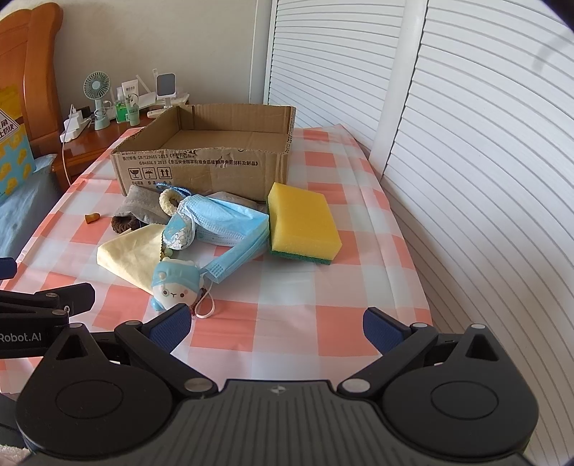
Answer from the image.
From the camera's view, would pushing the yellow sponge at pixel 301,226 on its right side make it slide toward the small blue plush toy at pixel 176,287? yes
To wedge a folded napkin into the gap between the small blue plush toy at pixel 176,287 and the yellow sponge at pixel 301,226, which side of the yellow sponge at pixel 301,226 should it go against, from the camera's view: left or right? left
